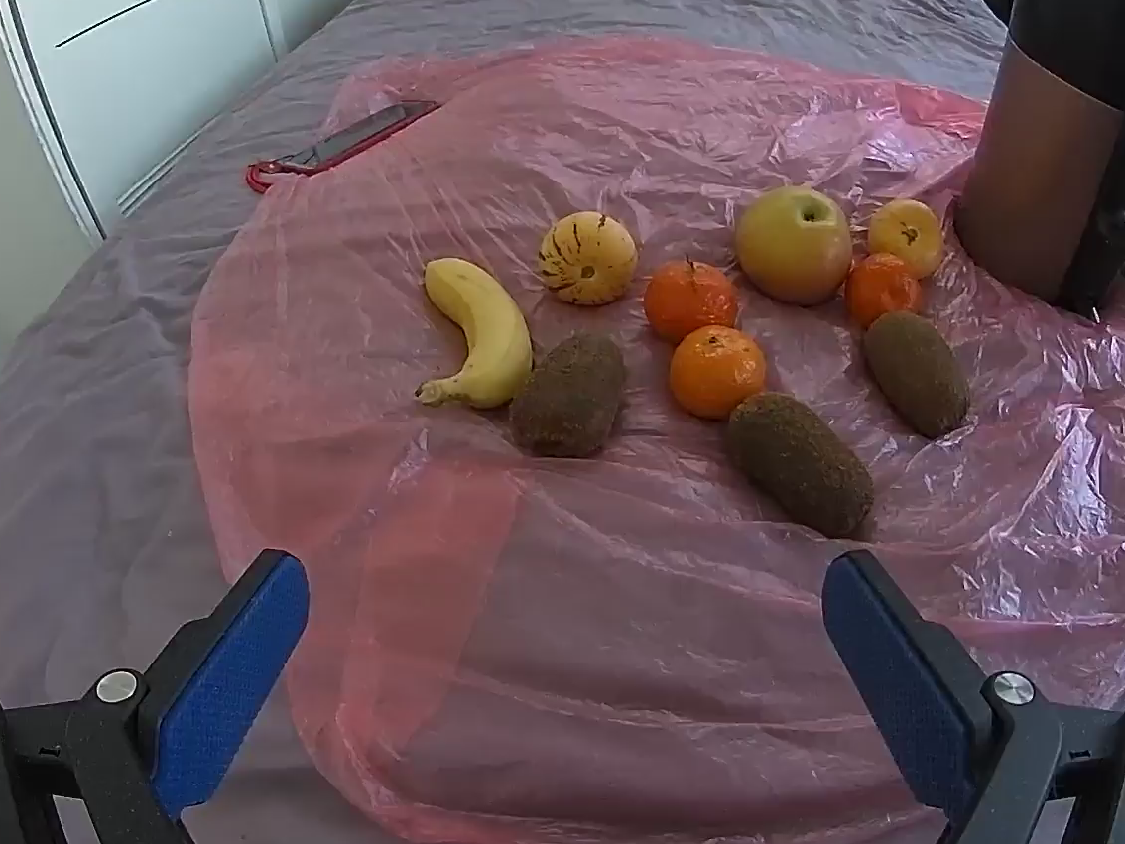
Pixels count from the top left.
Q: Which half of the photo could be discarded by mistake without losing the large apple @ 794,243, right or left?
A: Left.
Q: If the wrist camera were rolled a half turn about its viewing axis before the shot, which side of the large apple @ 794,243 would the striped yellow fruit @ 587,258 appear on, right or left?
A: Right.
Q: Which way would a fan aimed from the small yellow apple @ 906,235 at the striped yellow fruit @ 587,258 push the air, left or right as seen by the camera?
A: Left.
